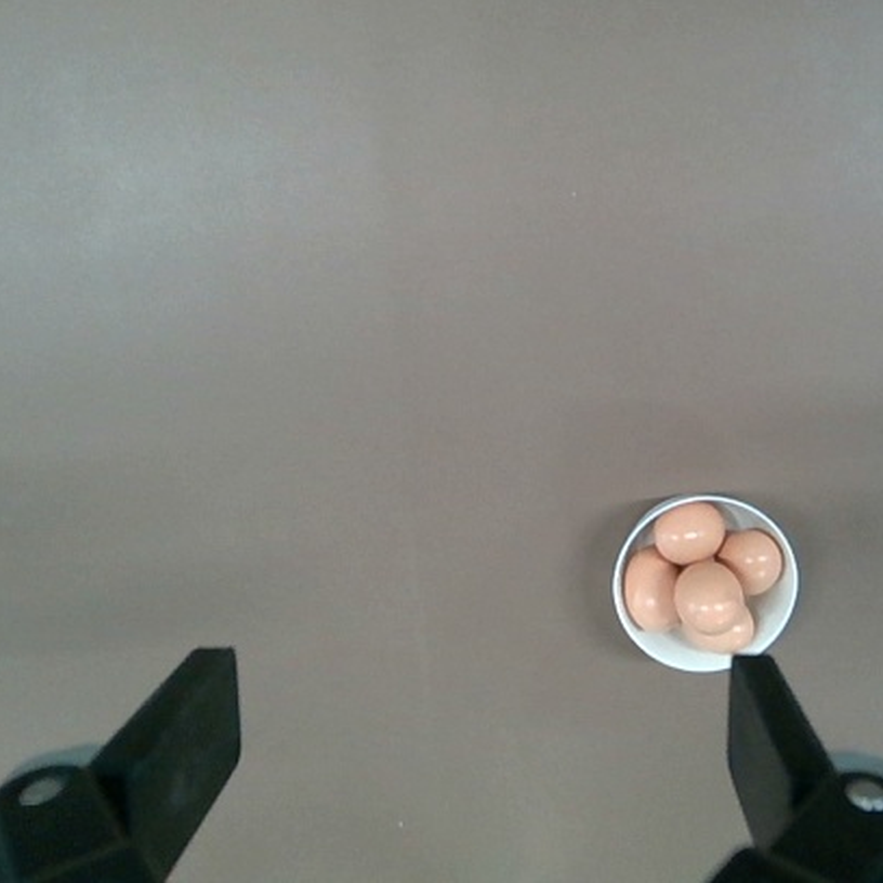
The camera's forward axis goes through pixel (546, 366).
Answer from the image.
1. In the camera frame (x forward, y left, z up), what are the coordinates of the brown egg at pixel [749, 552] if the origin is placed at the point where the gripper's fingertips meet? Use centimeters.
(36.6, -14.0, -5.8)
